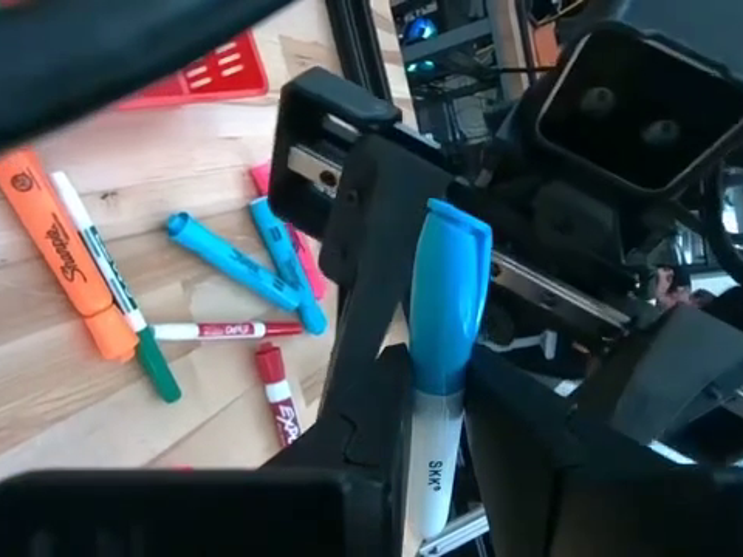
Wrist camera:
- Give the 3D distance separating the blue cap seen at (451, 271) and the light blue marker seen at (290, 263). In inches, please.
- 12in.
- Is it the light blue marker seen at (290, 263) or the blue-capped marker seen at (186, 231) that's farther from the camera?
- The light blue marker.
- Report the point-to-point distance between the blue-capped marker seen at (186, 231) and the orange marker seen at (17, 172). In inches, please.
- 4in.
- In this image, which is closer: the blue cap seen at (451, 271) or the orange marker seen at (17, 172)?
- The blue cap.
